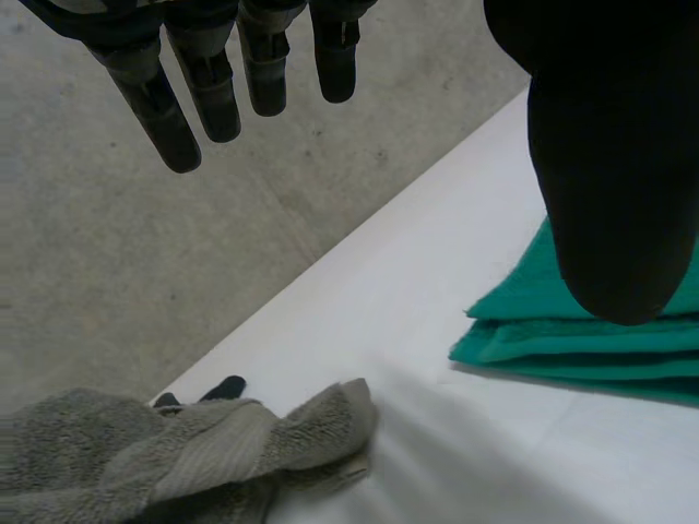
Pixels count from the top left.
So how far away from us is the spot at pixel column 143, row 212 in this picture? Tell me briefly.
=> The distance from the camera to the spot at pixel column 143, row 212 is 24.3 inches.
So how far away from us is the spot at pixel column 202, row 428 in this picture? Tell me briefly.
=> The distance from the camera to the spot at pixel column 202, row 428 is 9.4 inches.
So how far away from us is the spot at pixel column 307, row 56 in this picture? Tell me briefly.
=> The distance from the camera to the spot at pixel column 307, row 56 is 27.7 inches.
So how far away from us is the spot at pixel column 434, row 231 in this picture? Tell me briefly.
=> The distance from the camera to the spot at pixel column 434, row 231 is 19.9 inches.
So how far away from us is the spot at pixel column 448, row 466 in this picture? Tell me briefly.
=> The distance from the camera to the spot at pixel column 448, row 466 is 8.8 inches.
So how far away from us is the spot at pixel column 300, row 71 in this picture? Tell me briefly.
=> The distance from the camera to the spot at pixel column 300, row 71 is 27.6 inches.
